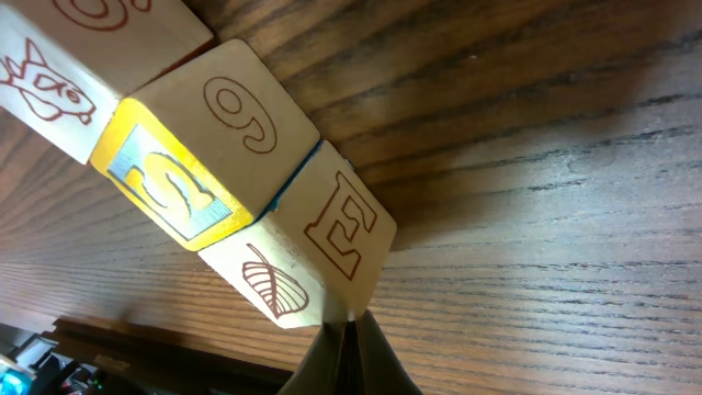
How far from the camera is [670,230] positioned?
7.2cm

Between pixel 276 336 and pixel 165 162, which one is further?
pixel 276 336

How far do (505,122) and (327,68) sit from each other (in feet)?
0.127

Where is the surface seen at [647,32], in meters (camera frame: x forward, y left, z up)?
(0.054, -0.046, 0.025)

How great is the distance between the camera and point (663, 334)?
0.089 m

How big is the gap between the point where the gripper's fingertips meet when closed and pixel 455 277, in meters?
0.035

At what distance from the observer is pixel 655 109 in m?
0.060

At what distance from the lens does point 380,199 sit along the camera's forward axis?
0.095m

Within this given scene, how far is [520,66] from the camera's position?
0.208 ft

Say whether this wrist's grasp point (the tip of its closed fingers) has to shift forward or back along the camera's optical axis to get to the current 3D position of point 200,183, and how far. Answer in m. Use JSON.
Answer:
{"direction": "back", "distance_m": 0.027}

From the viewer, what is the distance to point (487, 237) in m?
0.090

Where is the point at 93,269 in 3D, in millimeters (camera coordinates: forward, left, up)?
(217, 157, -45)

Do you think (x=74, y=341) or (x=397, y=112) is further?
(x=74, y=341)

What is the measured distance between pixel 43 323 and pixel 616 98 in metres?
0.534

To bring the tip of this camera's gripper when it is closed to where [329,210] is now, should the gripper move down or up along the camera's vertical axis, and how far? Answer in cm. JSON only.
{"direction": "up", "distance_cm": 3.2}

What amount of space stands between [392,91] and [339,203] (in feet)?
0.090

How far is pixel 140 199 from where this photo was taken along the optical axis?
0.079 m

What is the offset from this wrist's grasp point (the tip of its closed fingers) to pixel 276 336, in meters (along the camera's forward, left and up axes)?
(0.083, 0.035, -0.035)

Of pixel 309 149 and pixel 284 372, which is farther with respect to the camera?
pixel 284 372

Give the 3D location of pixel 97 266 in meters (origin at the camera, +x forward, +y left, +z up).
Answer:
(0.211, 0.150, -0.042)

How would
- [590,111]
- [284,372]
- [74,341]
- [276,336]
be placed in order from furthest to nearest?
[74,341] → [284,372] → [276,336] → [590,111]

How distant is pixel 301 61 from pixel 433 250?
0.061 meters

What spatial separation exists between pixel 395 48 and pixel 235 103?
1.34 inches

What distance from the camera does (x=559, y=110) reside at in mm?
66

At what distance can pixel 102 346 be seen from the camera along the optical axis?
0.934 feet

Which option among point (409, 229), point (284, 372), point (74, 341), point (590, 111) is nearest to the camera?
point (590, 111)
